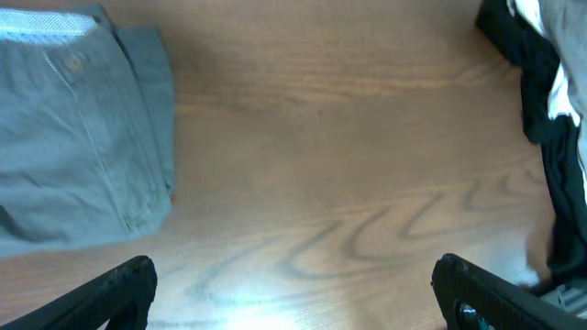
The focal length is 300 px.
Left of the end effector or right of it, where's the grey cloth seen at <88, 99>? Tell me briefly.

Going by the photo, left.

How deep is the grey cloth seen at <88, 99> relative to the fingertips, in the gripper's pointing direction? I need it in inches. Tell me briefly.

About 9.4 in.

